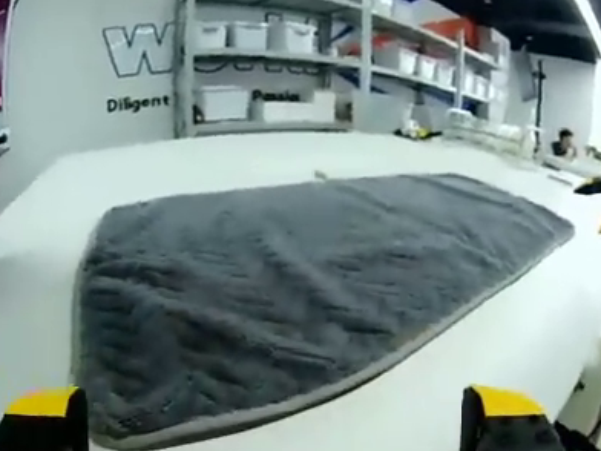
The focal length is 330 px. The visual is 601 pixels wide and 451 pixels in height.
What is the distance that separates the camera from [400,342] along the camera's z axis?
18.5 centimetres

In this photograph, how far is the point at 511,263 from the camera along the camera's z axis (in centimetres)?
29.4

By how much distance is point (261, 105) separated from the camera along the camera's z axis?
2.51 m

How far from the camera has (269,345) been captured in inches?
6.84

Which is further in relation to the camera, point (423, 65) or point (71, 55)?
point (423, 65)

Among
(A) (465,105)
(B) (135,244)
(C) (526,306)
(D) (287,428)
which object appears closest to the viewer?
(D) (287,428)

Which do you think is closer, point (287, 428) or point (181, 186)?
point (287, 428)

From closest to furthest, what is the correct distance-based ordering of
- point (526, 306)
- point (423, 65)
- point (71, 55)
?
point (526, 306) < point (71, 55) < point (423, 65)

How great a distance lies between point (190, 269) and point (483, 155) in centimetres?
132.9

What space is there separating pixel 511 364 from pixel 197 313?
0.682ft

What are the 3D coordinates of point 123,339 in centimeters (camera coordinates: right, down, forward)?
(-10.4, 6.6, 16.3)

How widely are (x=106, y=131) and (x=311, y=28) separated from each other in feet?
6.03

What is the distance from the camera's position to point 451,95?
3.94m

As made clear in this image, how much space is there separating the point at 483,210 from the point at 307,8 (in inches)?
115.20

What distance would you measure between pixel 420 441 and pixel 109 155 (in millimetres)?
960

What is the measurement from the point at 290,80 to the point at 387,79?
1290 millimetres

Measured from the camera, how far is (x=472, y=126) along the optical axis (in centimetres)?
131.6

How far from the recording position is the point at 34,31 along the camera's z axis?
1.53 meters

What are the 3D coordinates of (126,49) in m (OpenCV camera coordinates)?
(-1.365, -1.467, 2.095)

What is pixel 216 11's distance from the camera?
2342 mm

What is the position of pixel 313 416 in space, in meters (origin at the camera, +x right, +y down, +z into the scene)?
(0.008, 0.090, 0.137)

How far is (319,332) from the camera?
0.19 meters
